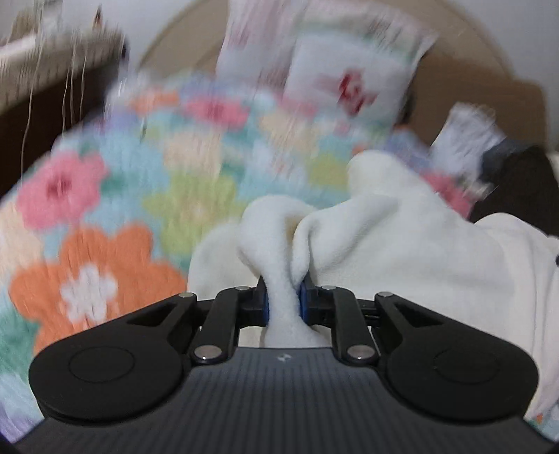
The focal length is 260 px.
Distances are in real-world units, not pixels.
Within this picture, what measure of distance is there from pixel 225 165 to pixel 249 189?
5.8 centimetres

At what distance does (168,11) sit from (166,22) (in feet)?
0.154

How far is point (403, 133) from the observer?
0.690 meters

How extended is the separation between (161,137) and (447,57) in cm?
83.8

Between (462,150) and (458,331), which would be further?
(462,150)

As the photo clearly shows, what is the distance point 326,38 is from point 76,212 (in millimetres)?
698

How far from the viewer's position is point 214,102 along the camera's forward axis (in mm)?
549

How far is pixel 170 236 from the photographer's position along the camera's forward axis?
0.260 metres

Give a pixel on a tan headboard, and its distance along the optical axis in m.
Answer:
(472, 80), 0.572 m

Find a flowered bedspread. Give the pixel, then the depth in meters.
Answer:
(105, 217), 0.248 meters

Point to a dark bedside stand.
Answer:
(52, 87)

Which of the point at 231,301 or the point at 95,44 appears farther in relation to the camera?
the point at 95,44

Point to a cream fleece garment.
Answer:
(402, 244)

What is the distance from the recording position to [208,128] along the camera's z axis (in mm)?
448

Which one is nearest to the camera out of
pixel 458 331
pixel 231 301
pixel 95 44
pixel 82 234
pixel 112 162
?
pixel 458 331

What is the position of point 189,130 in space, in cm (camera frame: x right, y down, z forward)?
(-16.6, -15.8, 42.9)

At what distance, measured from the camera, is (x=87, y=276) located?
0.191 metres

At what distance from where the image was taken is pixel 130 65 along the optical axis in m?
0.827

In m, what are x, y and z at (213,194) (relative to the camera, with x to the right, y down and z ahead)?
(-0.087, -0.030, 0.325)

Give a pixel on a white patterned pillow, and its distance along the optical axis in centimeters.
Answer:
(332, 70), 61.2 centimeters

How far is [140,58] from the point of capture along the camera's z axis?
2.568 feet

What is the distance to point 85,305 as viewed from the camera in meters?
0.171
